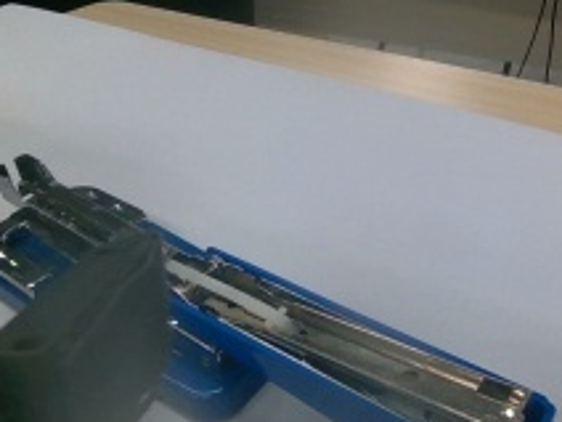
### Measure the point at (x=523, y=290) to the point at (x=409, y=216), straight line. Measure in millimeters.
60 mm

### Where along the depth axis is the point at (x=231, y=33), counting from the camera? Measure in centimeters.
50.8 cm

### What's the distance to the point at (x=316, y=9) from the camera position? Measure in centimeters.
153.8 cm

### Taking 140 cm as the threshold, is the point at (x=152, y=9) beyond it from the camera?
No

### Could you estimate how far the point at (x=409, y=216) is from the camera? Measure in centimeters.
24.4 cm

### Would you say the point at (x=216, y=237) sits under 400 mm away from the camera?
Yes

